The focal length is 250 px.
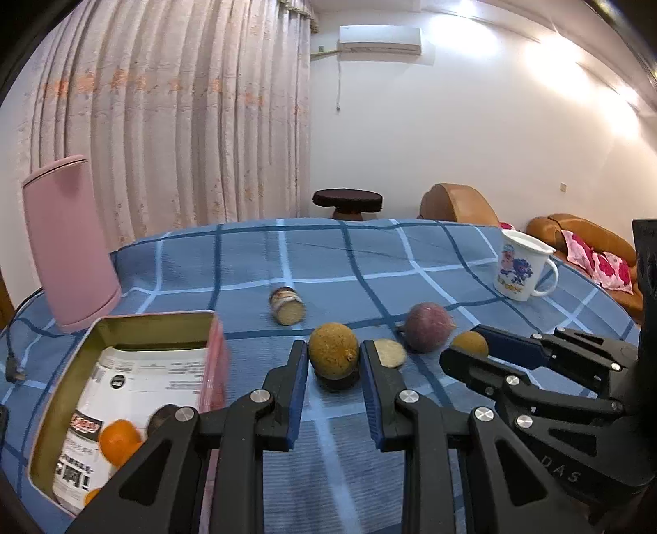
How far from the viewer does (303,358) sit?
0.345ft

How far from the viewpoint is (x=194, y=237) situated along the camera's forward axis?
360 millimetres

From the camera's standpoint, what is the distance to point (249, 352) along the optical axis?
23.0cm

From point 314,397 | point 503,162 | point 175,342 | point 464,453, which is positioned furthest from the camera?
point 503,162

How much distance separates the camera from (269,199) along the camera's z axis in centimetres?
191.5

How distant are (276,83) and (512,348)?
7.325ft

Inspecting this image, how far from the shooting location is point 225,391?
0.181 metres

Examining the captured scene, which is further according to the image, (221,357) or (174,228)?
(174,228)

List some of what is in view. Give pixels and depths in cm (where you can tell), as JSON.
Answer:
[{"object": "dark fruit", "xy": [162, 417]}, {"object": "brown round fruit", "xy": [334, 355], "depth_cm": 10.9}, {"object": "cable", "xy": [14, 362]}, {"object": "pink tin", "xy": [216, 353], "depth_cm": 17.4}]

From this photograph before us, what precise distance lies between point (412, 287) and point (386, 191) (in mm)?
2348

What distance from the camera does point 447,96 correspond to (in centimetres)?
182.5

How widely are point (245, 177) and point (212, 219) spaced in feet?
1.492

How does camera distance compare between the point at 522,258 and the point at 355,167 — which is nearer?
the point at 522,258

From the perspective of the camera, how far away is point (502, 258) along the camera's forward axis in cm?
33.7

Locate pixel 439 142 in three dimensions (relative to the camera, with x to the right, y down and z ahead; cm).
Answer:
(110.1, -142.5, 209.4)

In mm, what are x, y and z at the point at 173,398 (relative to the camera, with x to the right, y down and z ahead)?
(-134, 97, 167)

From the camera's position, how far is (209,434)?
6.2 centimetres

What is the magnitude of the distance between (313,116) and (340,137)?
0.360 metres
